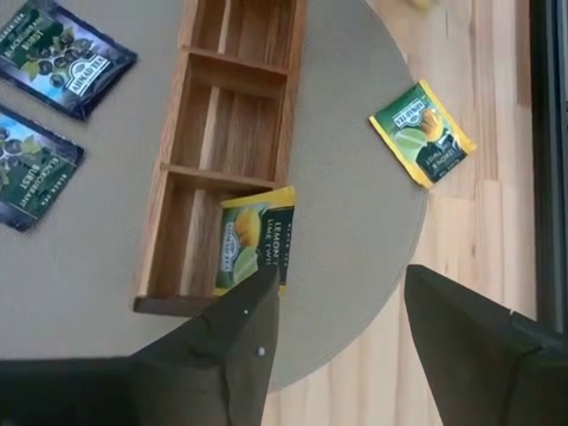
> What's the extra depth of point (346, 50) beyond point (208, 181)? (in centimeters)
7.3
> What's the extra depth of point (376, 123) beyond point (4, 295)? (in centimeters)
6.1
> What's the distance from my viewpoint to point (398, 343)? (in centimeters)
29.1
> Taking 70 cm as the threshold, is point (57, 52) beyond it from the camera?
no
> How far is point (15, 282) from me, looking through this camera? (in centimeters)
25.2
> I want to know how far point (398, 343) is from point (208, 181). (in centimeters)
18.8
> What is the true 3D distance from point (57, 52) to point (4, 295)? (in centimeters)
16.2
